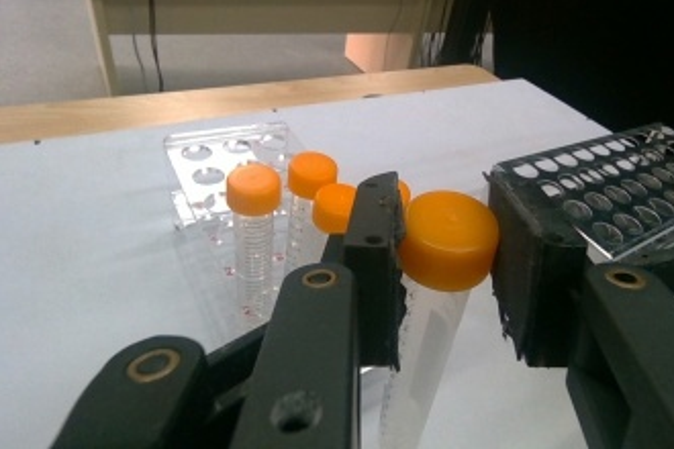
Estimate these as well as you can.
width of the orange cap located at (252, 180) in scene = 2.0 centimeters
